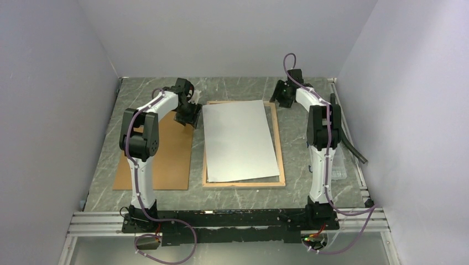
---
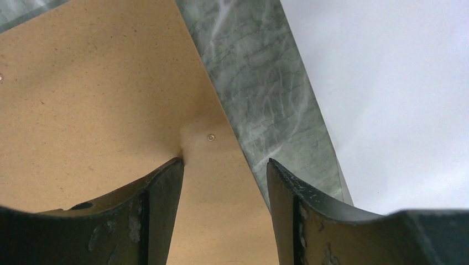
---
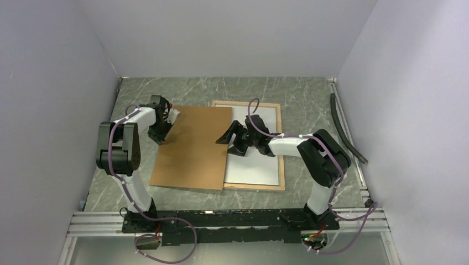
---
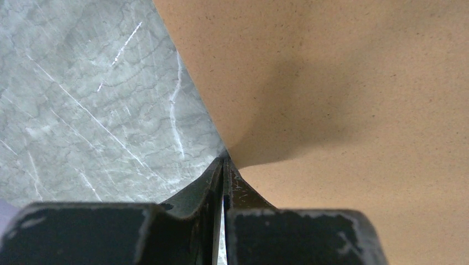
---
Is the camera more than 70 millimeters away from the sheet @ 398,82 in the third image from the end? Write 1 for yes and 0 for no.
1

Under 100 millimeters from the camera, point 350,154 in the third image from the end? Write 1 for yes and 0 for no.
0

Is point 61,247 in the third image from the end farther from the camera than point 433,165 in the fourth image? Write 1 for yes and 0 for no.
0

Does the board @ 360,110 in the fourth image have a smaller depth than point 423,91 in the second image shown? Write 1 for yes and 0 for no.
1

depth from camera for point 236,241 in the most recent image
31 millimeters.

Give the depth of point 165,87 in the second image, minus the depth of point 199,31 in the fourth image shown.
30 millimeters.

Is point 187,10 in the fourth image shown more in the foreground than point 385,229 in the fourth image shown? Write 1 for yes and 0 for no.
1

